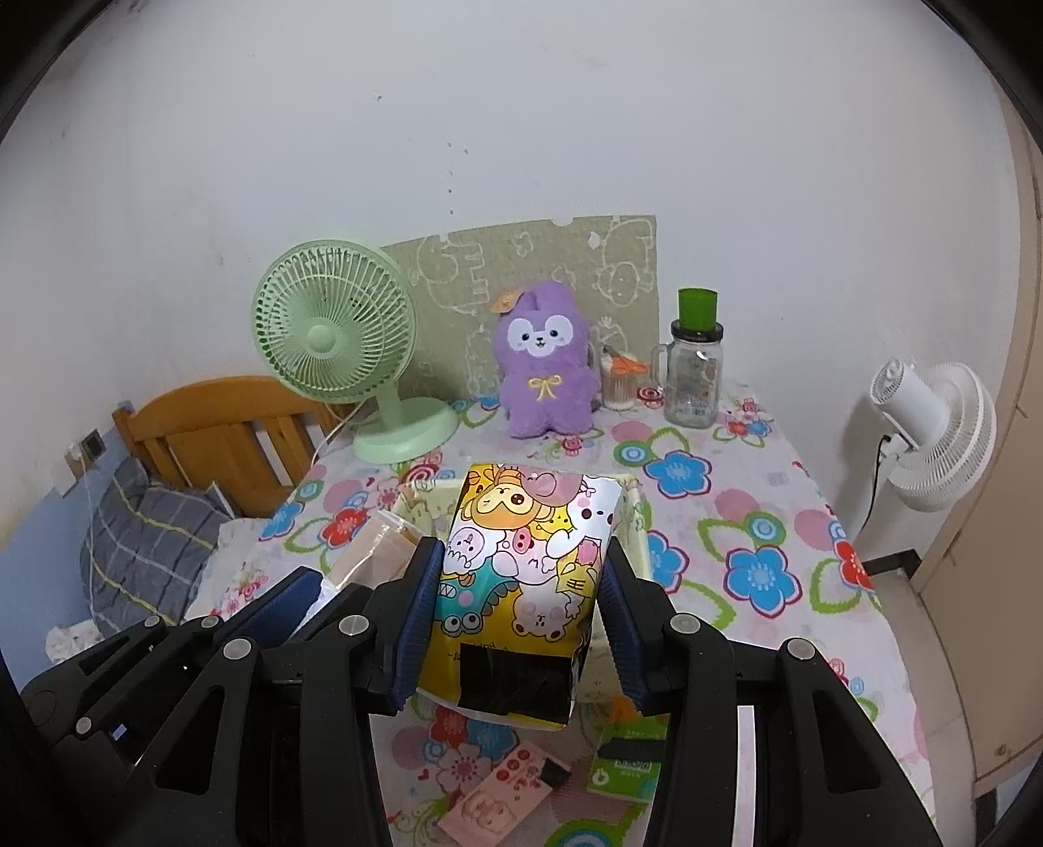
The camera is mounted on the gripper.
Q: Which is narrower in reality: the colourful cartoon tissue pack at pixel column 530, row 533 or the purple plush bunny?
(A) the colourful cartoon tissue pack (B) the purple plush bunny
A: A
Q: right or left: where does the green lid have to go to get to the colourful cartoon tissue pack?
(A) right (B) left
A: B
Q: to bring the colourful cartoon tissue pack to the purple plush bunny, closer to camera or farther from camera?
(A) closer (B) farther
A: B
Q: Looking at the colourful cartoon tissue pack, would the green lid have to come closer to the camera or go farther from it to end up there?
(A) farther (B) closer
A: B
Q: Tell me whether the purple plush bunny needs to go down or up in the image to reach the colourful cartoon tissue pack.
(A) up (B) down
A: B
